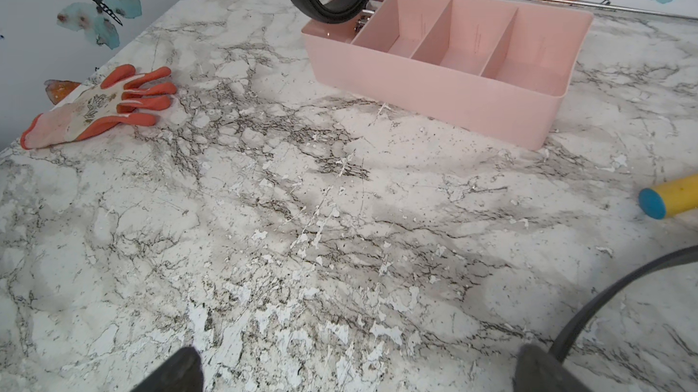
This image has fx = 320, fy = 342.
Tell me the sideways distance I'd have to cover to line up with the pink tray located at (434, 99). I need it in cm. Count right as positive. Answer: 8.8
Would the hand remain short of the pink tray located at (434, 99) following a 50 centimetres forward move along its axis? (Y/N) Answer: N
